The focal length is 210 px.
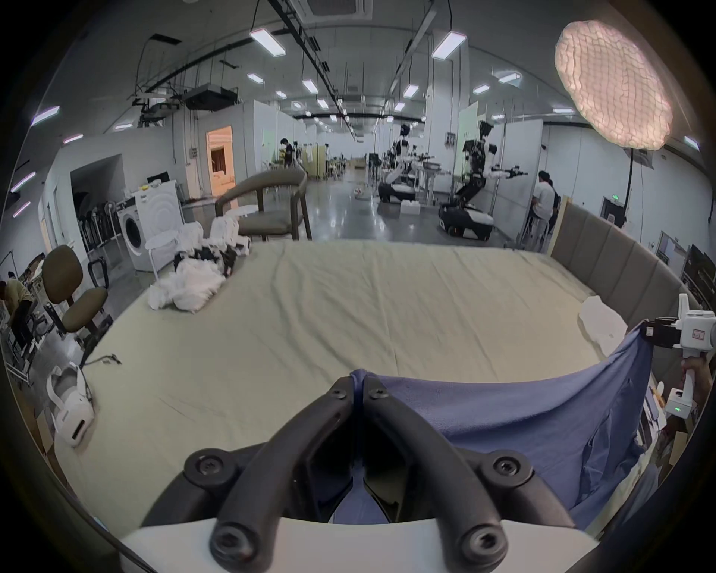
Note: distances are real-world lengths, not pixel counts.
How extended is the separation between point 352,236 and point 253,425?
2245 millimetres

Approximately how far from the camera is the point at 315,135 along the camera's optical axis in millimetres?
5873

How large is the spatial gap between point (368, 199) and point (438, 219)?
1579 millimetres

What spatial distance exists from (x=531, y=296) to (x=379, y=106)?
7.628m

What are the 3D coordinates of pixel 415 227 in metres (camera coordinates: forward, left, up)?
(2.685, -0.762, 0.795)

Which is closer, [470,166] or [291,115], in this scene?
[470,166]

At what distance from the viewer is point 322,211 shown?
3.299 m

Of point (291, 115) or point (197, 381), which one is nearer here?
point (197, 381)

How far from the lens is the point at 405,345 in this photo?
0.433 meters

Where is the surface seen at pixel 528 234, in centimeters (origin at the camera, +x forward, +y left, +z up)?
(301.2, -316.3, 97.4)

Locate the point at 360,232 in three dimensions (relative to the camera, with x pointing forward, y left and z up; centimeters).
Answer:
(250.5, -1.9, 66.3)

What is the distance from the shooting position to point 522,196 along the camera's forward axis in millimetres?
2093

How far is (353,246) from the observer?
860mm

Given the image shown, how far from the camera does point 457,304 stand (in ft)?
1.826

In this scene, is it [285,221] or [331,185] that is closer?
[285,221]

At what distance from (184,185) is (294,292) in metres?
7.431

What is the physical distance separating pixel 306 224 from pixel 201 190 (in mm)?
6712

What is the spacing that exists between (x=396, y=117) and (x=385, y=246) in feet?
23.064

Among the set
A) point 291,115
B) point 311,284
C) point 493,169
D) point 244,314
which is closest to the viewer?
point 244,314

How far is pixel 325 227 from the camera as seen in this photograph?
104.91 inches

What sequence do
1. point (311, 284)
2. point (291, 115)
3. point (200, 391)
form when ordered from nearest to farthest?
point (200, 391) → point (311, 284) → point (291, 115)

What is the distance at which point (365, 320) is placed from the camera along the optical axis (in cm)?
49.7

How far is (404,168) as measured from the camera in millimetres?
3499
